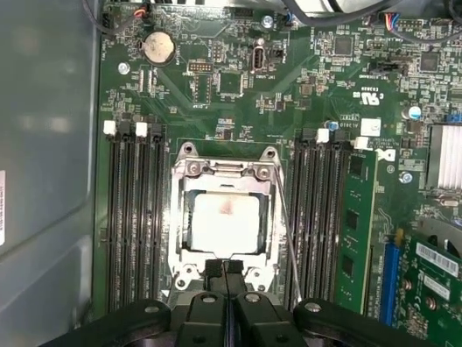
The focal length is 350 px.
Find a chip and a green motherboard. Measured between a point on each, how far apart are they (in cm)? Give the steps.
Chip: pixel (343, 42), depth ≈ 23.0 cm
Green motherboard: pixel (343, 102), depth ≈ 23.3 cm
Difference across the image ≈ 4.0 cm
Depth difference = 23.3 - 23.0 = 0.3 cm
Straight-line distance = √(difference across the image² + depth difference²) = √(4.0² + 0.3²) = 4.0 cm
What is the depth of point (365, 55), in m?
0.231
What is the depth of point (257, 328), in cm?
9.3
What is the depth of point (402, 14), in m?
0.238
